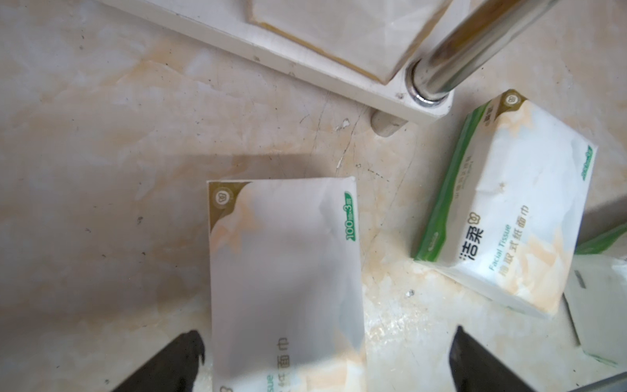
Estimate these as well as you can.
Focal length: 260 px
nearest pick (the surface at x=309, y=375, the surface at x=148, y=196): The surface at x=309, y=375.
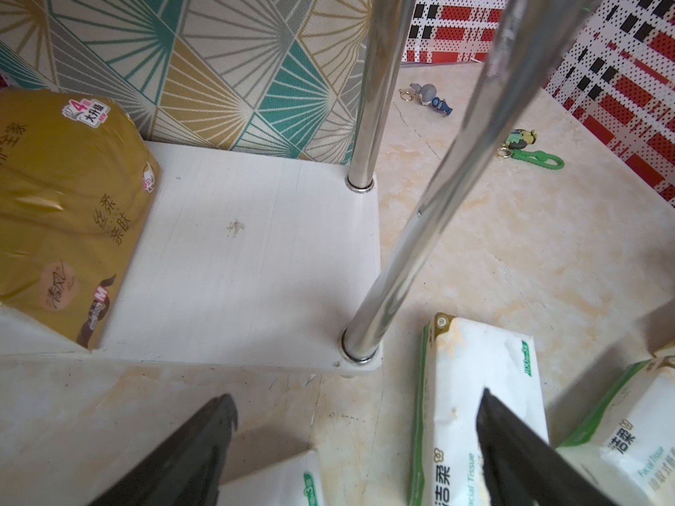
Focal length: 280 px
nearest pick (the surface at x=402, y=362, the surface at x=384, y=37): The surface at x=384, y=37.
